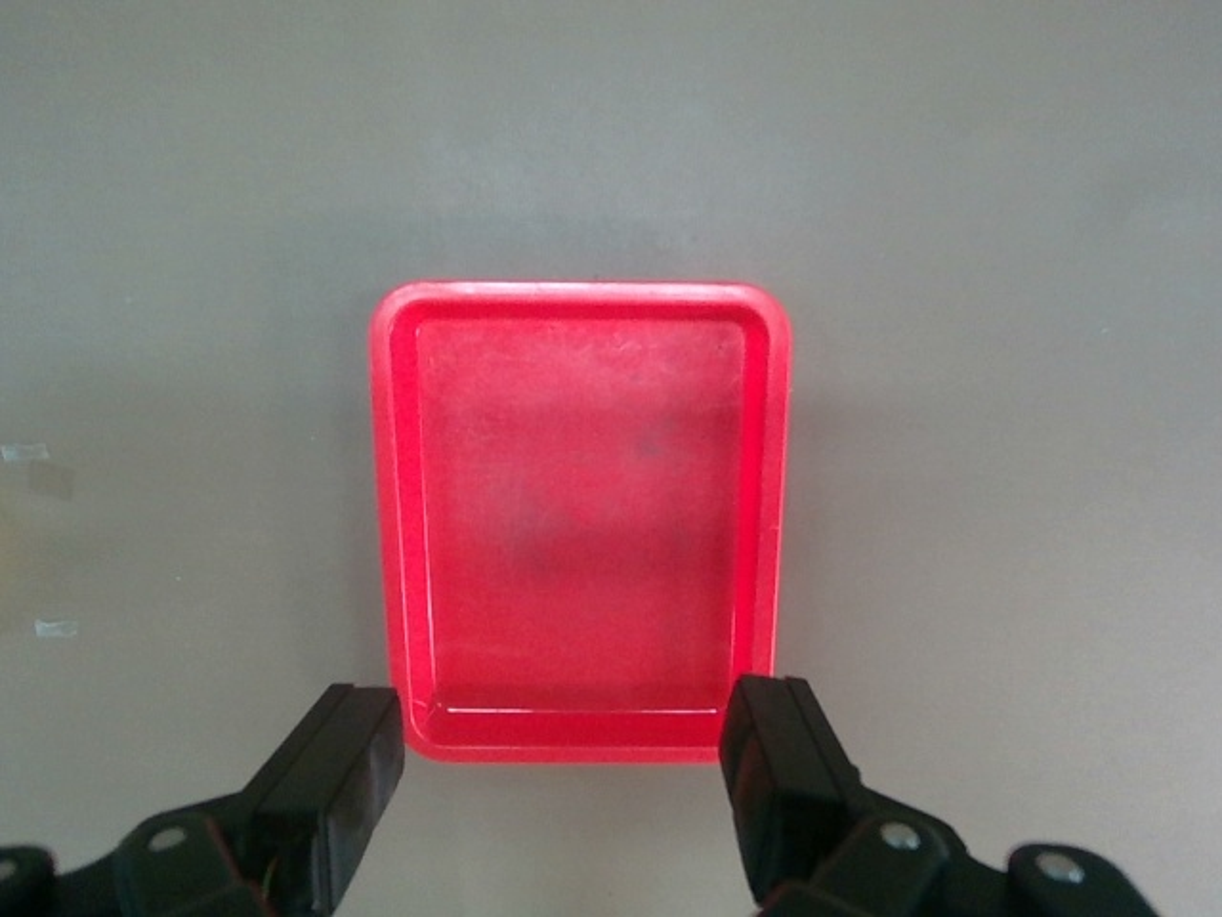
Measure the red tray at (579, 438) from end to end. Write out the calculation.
Physical size ≈ 32.8 cm
Edges: (580, 283), (580, 759)
Size in pixels = 759 - 283 = 476 px
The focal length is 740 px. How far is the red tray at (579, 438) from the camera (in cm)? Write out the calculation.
Distance from the camera = focal length × physical size / size in pixels = 740 × 32.8 / 476 = 51.0 cm
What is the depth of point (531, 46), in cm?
45.1
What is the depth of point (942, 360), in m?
0.492
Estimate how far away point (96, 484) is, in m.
0.510
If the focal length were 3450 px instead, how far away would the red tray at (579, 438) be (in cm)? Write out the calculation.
Distance from the camera = focal length × physical size / size in pixels = 3450 × 32.8 / 476 = 237.7 cm
